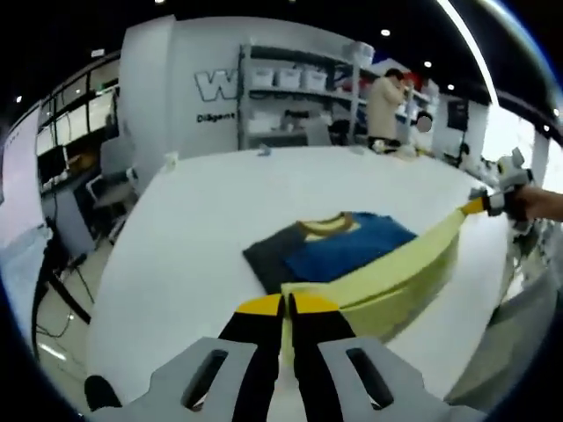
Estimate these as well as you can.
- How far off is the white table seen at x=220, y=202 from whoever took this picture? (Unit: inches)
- 19.2 inches
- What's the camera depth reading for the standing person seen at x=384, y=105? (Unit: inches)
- 56.6 inches
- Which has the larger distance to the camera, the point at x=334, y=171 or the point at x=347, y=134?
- the point at x=347, y=134
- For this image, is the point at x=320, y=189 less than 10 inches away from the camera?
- no
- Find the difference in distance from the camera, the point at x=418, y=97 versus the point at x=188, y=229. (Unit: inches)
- 88.3 inches
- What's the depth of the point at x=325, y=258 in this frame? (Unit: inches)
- 12.0 inches
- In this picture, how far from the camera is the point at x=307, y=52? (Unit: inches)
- 67.5 inches
